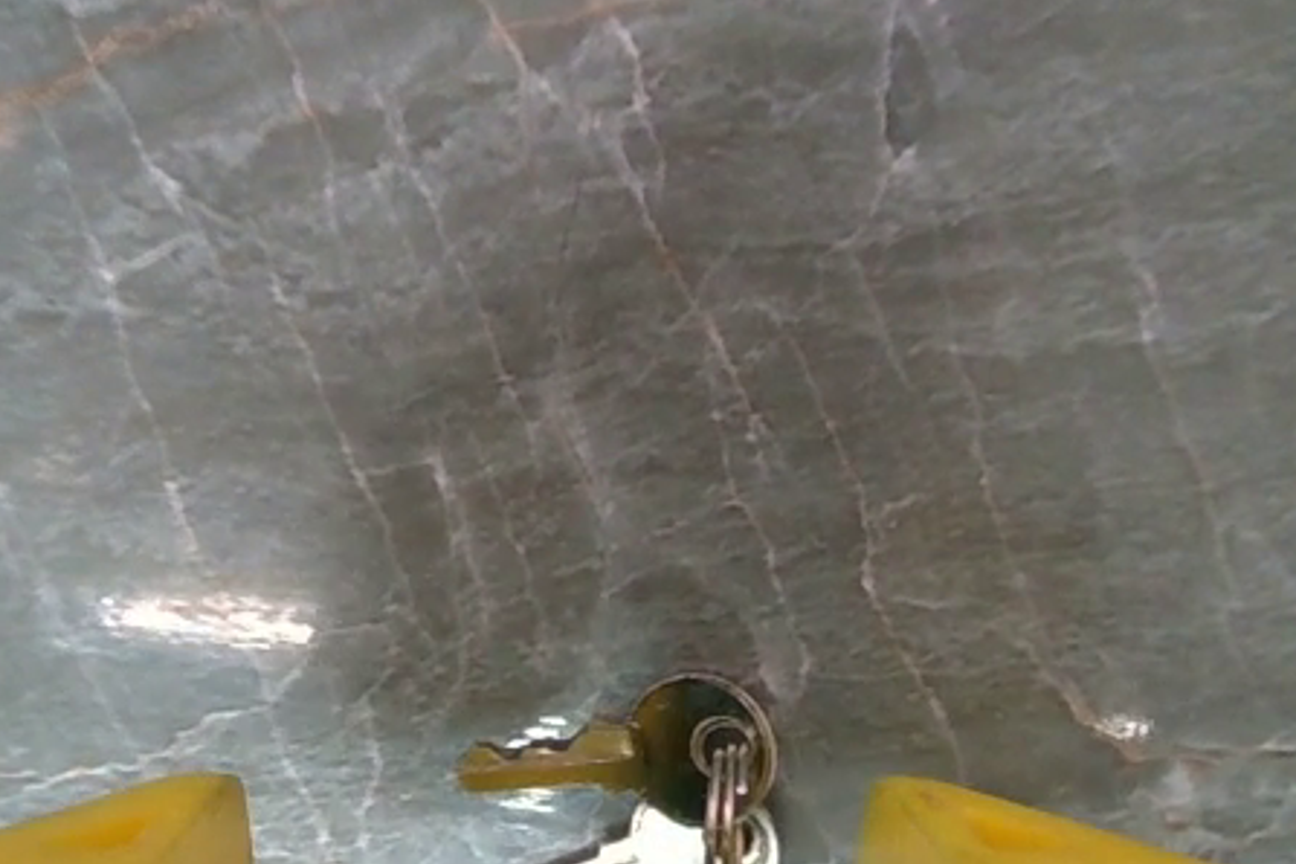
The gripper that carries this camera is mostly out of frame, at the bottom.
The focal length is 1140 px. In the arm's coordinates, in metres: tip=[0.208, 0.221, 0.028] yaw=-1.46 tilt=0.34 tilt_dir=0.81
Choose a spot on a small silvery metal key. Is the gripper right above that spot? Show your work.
Small silvery metal key: at (659, 859)
Spot straight below the gripper: (586, 750)
Gap right in the image ≈ 0.007 m
Gap up in the image ≈ -0.011 m
Image right, in the arm's axes = (cos(yaw), sin(yaw)) = (cos(-1.46), sin(-1.46)) = (0.111, -0.994)
Image up, in the arm's axes = (-sin(yaw), cos(yaw)) = (0.994, 0.111)
Move = gap right × image right + gap up × image up = 0.007 × (0.111, -0.994) + (-0.011) × (0.994, 0.111) = (-0.010, -0.008) m
Goal = tip + move = (0.208, 0.221) + (-0.010, -0.008) = (0.198, 0.213) m
Length of the move = √((-0.010)² + (-0.008)²) = 0.013 m
Lined up (within 0.02 m)? 0.013 < 0.02, so yes
